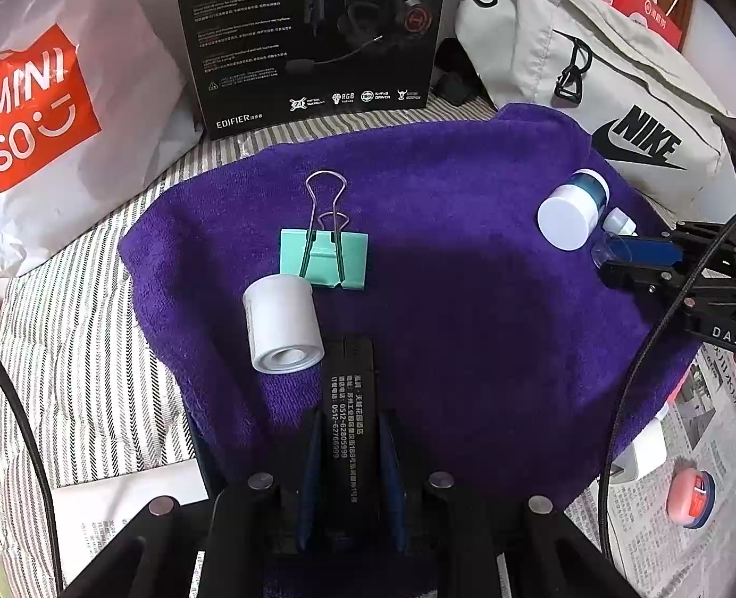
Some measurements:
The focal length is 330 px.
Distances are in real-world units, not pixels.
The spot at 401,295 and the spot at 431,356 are 0.033 m apart.
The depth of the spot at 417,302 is 0.154 m.
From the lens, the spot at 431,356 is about 0.140 m away.
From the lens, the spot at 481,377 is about 0.136 m away.
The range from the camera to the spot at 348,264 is 0.151 m.
